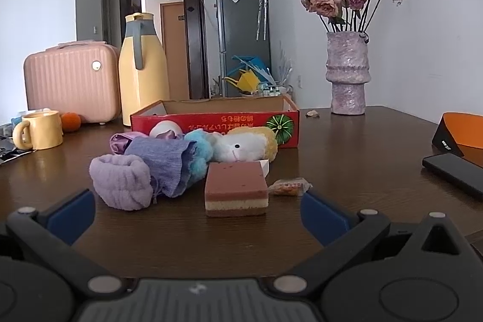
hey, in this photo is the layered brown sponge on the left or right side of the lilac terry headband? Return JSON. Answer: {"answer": "right"}
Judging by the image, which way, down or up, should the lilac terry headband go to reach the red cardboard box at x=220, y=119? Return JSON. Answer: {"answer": "up"}
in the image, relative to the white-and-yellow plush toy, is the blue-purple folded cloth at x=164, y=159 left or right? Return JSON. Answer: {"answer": "left"}
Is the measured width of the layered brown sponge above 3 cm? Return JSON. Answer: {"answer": true}
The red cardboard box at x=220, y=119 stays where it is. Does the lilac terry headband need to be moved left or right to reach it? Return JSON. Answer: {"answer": "right"}
